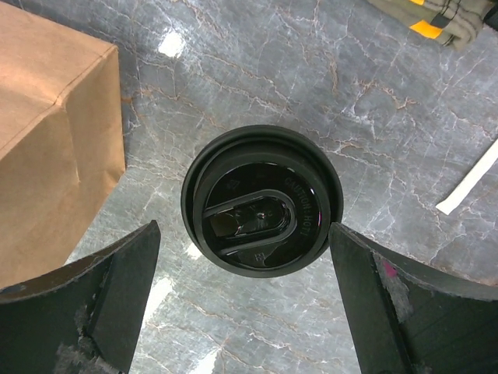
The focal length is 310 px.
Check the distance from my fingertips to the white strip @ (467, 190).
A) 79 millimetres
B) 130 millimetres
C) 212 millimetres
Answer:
C) 212 millimetres
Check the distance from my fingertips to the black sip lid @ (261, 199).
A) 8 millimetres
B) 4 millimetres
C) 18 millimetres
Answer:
C) 18 millimetres
